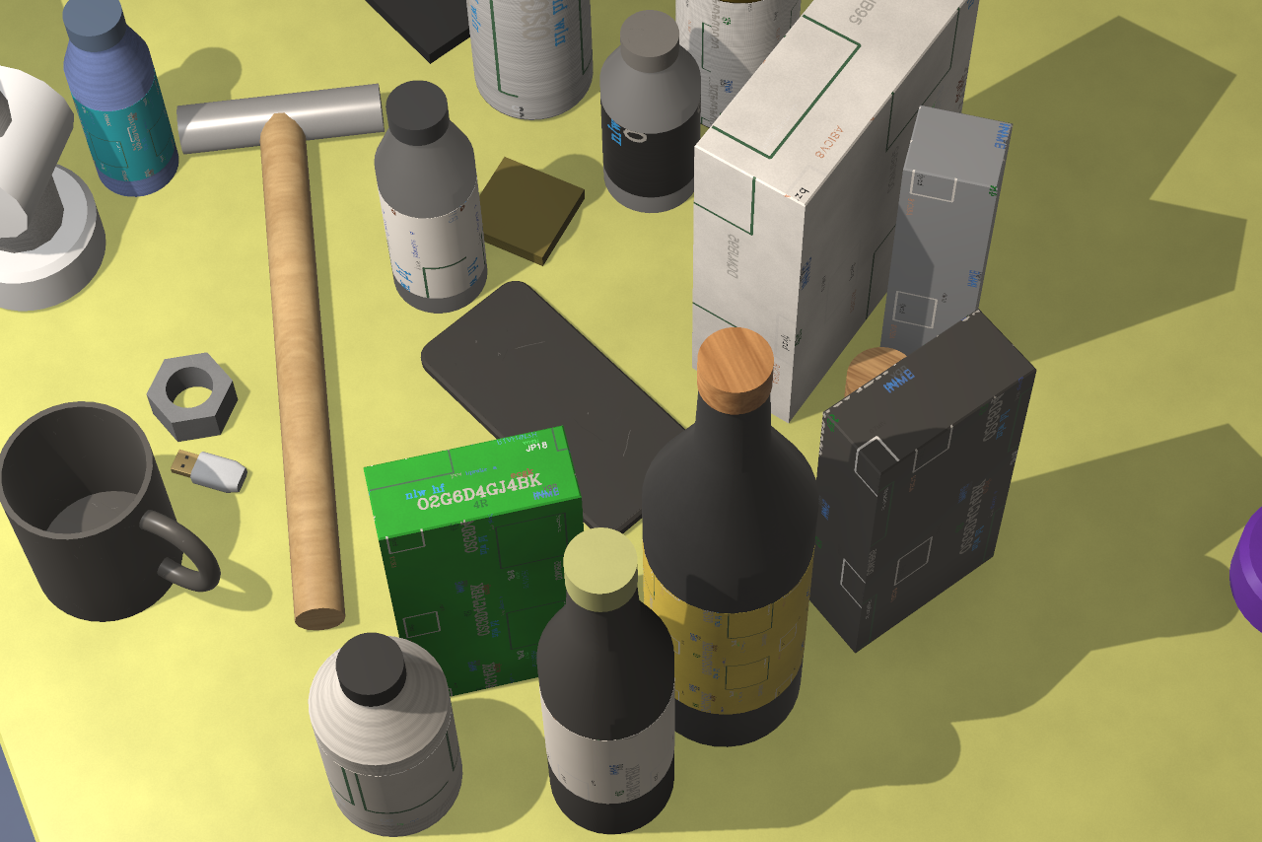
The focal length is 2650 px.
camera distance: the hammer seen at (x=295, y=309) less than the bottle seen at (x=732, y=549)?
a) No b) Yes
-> a) No
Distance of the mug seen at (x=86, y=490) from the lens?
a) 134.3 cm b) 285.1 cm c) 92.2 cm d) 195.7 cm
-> a) 134.3 cm
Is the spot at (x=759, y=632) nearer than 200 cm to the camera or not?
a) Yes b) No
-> a) Yes
